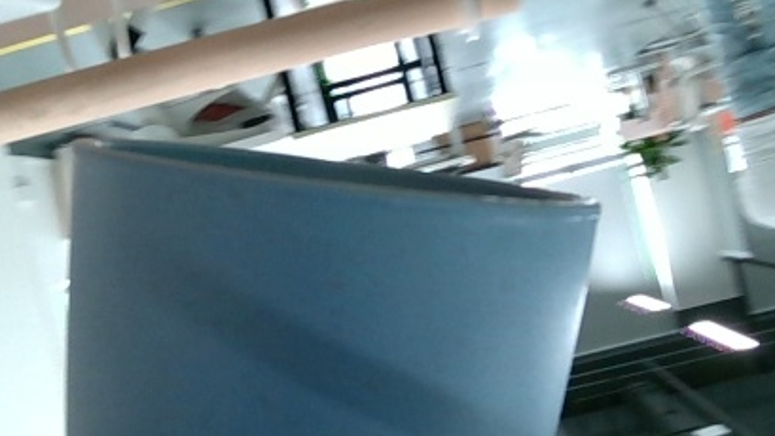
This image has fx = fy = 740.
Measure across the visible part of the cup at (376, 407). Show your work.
Actual span ≈ 6.5 cm
Opposite edges: (67, 397), (559, 414)
Apparent span = √((559 - 67)² + (414 - 397)²) = 492 px
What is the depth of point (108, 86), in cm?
18.9
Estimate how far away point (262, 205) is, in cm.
7.7
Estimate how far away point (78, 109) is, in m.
0.191
